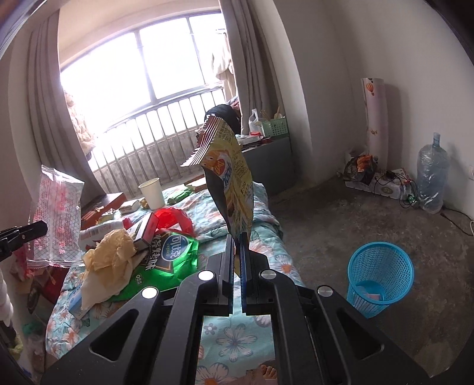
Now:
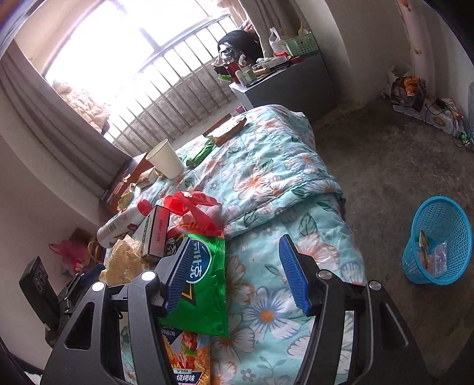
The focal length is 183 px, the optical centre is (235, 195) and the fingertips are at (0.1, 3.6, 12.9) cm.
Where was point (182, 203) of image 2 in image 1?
[172, 214]
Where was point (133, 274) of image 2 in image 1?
[123, 252]
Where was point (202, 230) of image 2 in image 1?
[183, 231]
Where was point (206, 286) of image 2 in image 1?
[183, 260]
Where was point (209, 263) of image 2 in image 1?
[186, 248]
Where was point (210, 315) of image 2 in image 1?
[183, 278]
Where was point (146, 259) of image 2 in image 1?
[136, 244]
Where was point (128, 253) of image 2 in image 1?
[125, 235]
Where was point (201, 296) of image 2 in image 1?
[178, 266]
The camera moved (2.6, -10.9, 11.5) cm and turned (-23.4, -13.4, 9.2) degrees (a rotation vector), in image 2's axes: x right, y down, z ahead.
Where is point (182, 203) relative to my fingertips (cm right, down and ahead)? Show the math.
Match in image 1: (172, 214)
Lens distortion: small
Corrected for the turn = (172, 214) rotated by (23.4, 13.4, -9.2) degrees = (214, 145)
Disparity in y = 145 - 203 = -58 px
Pixels from centre = 145 - 195 = -50 px
Depth = (focal length · move down - pixels from centre · move ahead) / disparity = (183 · (-10.9) - (-50) · 11.5) / (-58) = (-1994.7 - (-575)) / (-58) = -1419.7 / (-58) = 24.5 cm
Right of the camera = (x - centre x) · depth / focal length = (182 - 235) · 24.5 / 183 = -7.1 cm
Down from the camera = (y - centre y) · depth / focal length = (203 - 195) · 24.5 / 183 = 1.1 cm
From the fingertips = (right, down, depth) - fingertips = (-7.1, 1.1, 24.5) - (0.1, 3.6, 12.9) = (-7.2, -2.5, 11.6) cm
Would closing now pinch that exact spot? no
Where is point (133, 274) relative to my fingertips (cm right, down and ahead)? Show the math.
Match in image 1: (123, 252)
Lens distortion: large, but it has little effect on this depth
Corrected for the turn = (123, 252) rotated by (23.4, 13.4, -9.2) degrees = (183, 185)
Disparity in y = 185 - 274 = -89 px
Pixels from centre = 185 - 195 = -10 px
Depth = (focal length · move down - pixels from centre · move ahead) / disparity = (183 · (-10.9) - (-10) · 11.5) / (-89) = (-1994.7 - (-115)) / (-89) = -1879.7 / (-89) = 21.1 cm
Right of the camera ≈ -14.4 cm
Down from the camera ≈ 11.2 cm
From the fingertips = (right, down, depth) - fingertips = (-14.4, 11.2, 21.1) - (0.1, 3.6, 12.9) = (-14.5, 7.6, 8.2) cm
Would closing now pinch that exact spot? no
